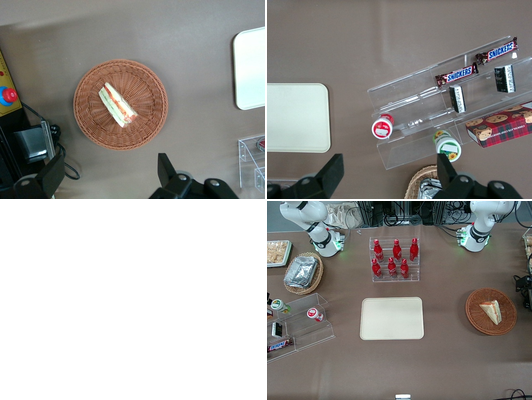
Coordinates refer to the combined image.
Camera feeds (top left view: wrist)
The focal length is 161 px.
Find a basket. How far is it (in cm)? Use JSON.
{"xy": [145, 132], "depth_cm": 54.8}
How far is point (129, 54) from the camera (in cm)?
51.8
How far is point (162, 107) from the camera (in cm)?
51.4
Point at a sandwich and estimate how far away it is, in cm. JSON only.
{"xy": [118, 104], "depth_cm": 45.5}
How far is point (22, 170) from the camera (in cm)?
46.7
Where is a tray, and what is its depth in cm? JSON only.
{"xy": [250, 70], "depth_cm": 54.3}
